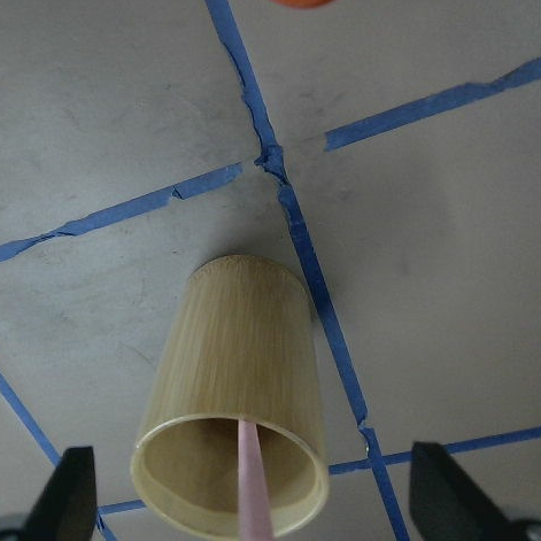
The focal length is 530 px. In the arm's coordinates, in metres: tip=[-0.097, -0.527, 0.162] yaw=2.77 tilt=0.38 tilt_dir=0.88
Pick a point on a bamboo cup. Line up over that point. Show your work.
Bamboo cup: pixel (239, 356)
Going straight down, the gripper lands at: (265, 241)
Offset right in the picture ≈ -0.008 m
Offset up in the picture ≈ -0.015 m
Picture right, in the arm's axes = (cos(yaw), sin(yaw)) = (cos(2.77), sin(2.77)) = (-0.932, 0.363)
Picture up, in the arm's axes = (-sin(yaw), cos(yaw)) = (-0.363, -0.932)
Move = offset right × picture right + offset up × picture up = -0.008 × (-0.932, 0.363) + (-0.015) × (-0.363, -0.932) = (0.013, 0.011) m
Target = tip + move = (-0.097, -0.527) + (0.013, 0.011) = (-0.084, -0.516) m
Length of the move = √(0.013² + 0.011²) = 0.017 m
Lined up before moving (within 0.02 m)? 0.017 < 0.02, so yes
